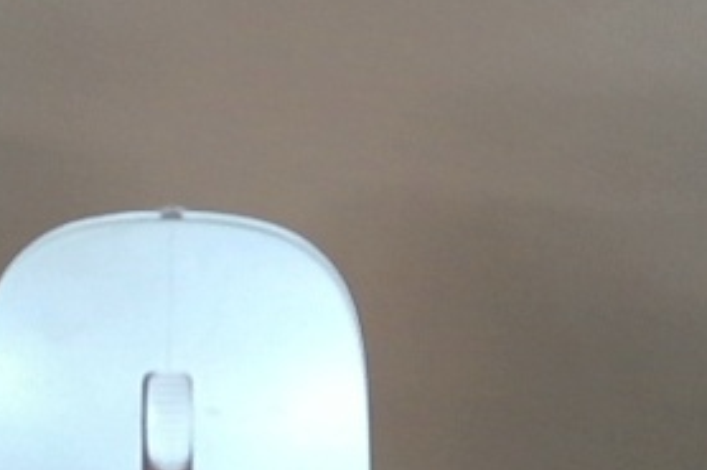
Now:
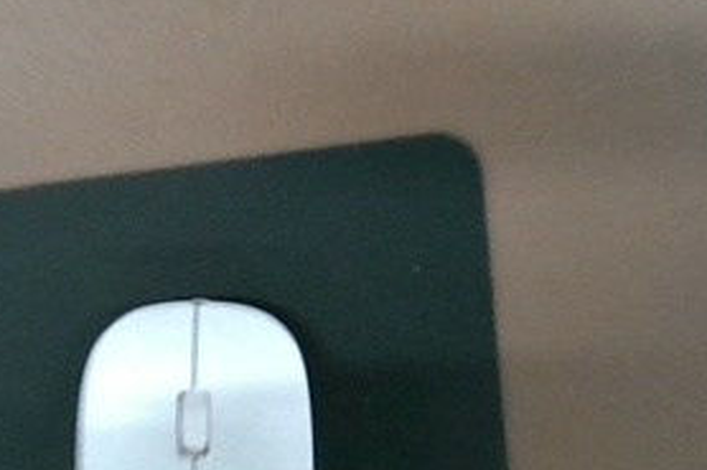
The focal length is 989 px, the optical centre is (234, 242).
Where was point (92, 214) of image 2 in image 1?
out of view
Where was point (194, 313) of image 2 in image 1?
out of view
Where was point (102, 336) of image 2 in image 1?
out of view
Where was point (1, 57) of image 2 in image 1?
out of view
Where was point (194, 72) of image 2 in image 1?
out of view
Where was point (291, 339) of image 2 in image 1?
out of view
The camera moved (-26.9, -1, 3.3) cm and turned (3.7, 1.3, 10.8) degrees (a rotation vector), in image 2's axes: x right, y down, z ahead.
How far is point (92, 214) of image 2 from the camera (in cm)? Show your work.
Same point in image 1: out of view, so can't triangulate
Depth by eye ~ 24.4 cm
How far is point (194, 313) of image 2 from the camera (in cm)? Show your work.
Same point in image 1: out of view, so can't triangulate
Depth by eye ~ 23.7 cm
